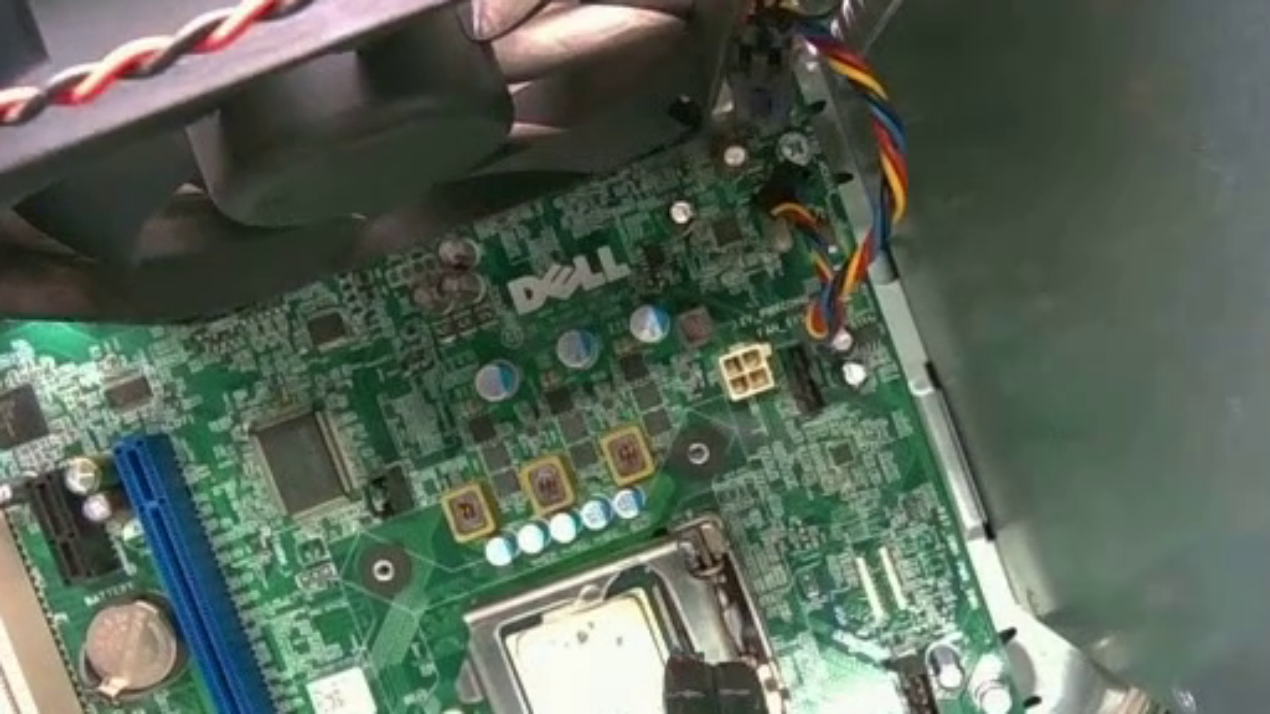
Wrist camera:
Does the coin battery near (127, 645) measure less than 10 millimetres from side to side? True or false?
false
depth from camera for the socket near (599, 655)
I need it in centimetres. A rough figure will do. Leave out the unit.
22
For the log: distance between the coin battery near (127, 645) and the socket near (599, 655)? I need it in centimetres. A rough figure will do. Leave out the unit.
10
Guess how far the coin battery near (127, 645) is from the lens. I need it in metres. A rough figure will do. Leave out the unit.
0.21
